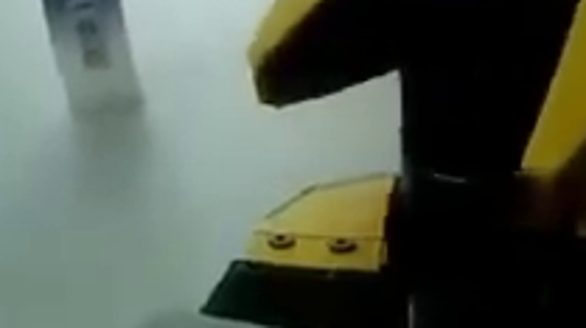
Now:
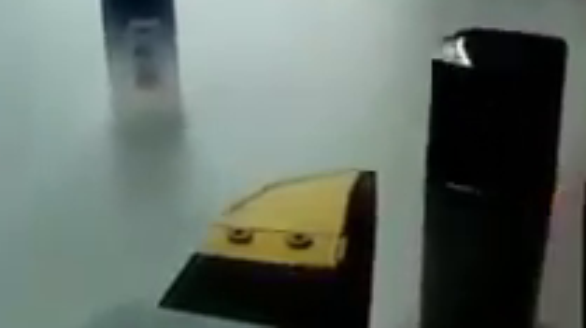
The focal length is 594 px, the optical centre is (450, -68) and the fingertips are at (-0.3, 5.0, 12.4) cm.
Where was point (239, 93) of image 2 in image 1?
[212, 71]
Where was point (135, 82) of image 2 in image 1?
[83, 63]
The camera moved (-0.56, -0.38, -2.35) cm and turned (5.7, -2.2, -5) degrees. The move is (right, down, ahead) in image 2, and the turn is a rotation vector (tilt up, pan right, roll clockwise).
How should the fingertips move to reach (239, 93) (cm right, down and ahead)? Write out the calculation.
Same point in image 1: (212, 71)
Lens distortion: too large to triangulate
Estimated depth ≈ 28.5 cm
Right of the camera ≈ -10.9 cm
Down from the camera ≈ 8.3 cm
From the fingertips = (right, down, depth) - fingertips = (-10.9, 8.3, 28.5) - (-0.3, 5.0, 12.4) = (-10.6, 3.3, 16.1) cm
Between the fingers? no
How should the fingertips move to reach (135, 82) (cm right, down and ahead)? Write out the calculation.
Same point in image 1: (83, 63)
Lens distortion: too large to triangulate
Estimated depth ≈ 21.0 cm
Right of the camera ≈ -12.7 cm
Down from the camera ≈ 6.1 cm
From the fingertips = (right, down, depth) - fingertips = (-12.7, 6.1, 21.0) - (-0.3, 5.0, 12.4) = (-12.4, 1.1, 8.6) cm
Between the fingers? no
